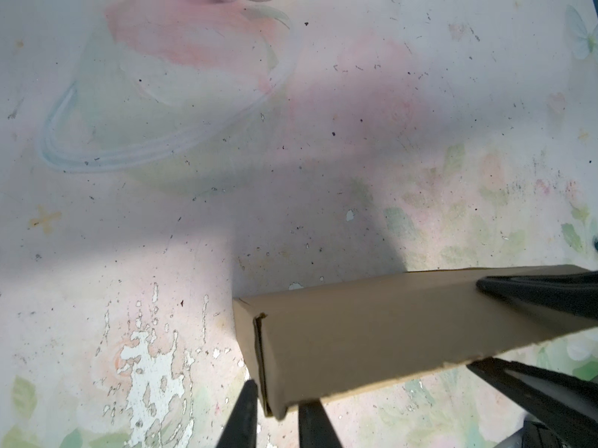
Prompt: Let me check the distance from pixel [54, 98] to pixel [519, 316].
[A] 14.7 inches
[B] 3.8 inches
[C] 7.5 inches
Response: [A]

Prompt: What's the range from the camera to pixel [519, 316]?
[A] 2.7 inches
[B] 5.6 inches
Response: [B]

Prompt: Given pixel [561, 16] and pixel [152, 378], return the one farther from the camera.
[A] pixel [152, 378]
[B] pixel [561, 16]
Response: [B]

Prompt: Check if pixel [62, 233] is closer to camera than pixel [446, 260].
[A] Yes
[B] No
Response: [A]

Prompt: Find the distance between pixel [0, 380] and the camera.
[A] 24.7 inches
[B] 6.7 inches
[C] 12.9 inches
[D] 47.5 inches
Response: [B]

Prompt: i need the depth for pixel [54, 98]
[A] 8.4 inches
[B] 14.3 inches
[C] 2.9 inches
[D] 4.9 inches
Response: [A]

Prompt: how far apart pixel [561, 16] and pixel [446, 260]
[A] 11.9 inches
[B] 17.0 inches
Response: [B]

